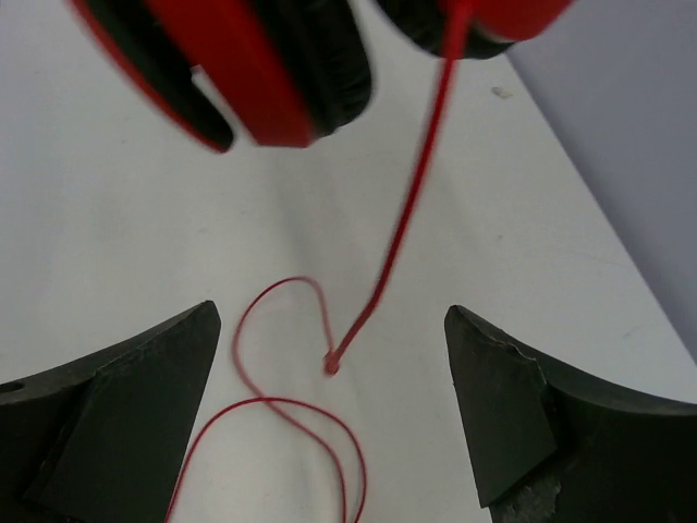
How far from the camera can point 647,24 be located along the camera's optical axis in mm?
476

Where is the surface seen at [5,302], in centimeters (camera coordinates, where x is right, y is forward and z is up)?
(-29.0, 35.6, -2.9)

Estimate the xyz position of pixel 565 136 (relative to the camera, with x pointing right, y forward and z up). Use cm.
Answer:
(31.1, 60.6, 18.8)

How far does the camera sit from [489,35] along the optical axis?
0.11 meters

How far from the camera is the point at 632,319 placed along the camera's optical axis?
0.48 metres

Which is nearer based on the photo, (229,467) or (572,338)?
(229,467)

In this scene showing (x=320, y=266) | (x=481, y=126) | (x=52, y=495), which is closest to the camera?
(x=52, y=495)

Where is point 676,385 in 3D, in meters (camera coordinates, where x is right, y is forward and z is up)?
(0.347, 0.446, -0.124)

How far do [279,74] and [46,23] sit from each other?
0.60 meters

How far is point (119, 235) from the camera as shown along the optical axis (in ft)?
1.33

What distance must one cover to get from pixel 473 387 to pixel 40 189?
45.8cm

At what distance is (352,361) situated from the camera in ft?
1.28

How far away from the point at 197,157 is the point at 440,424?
371 mm

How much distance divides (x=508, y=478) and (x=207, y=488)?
0.29 metres

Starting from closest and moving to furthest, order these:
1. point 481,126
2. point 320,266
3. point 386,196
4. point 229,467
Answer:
point 229,467 → point 320,266 → point 386,196 → point 481,126

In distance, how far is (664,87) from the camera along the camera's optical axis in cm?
46.8

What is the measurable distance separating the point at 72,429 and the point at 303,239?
0.37m

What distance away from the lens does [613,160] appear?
0.54 meters

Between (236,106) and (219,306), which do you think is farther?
(219,306)

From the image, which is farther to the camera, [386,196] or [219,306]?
[386,196]

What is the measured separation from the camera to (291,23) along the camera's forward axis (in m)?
0.10

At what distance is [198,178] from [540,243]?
397 millimetres

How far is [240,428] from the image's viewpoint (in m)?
0.34
